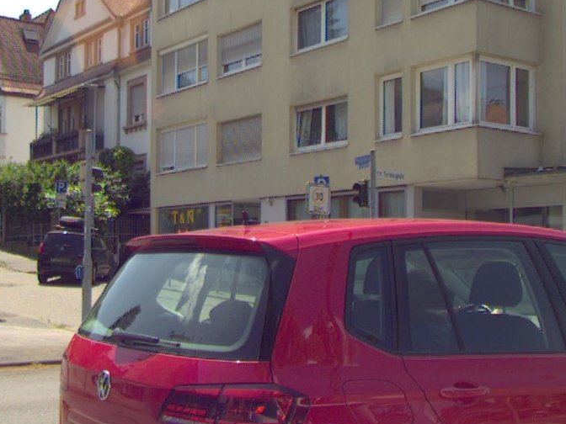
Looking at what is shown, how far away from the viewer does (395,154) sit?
74.3 ft

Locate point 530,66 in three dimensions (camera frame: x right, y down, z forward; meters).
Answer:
(6.29, -3.61, 22.60)

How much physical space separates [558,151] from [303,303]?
2030 centimetres

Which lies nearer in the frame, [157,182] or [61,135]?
[157,182]

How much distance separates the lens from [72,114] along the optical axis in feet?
142

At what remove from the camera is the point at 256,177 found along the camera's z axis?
2723 centimetres

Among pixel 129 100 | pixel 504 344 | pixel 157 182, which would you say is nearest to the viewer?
pixel 504 344

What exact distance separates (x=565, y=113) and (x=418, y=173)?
394cm

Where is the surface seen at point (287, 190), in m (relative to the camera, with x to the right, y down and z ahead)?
(0.07, -0.64, 26.22)

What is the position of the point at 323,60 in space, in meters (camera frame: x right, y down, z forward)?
(1.10, -4.30, 24.92)

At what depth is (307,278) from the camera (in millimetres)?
2923

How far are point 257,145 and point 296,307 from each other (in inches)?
970

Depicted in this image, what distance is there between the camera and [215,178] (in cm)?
2898

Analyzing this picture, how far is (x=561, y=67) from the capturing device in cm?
2222

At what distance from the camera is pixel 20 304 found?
3254 millimetres

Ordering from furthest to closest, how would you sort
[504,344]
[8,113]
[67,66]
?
1. [8,113]
2. [67,66]
3. [504,344]

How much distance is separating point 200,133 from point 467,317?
27.2 m

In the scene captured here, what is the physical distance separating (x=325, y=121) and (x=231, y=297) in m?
23.0

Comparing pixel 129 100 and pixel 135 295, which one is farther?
pixel 129 100

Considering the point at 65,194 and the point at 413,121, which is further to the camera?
the point at 65,194

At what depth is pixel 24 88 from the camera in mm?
51987

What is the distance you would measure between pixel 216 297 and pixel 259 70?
2494 centimetres

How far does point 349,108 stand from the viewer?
24055 millimetres
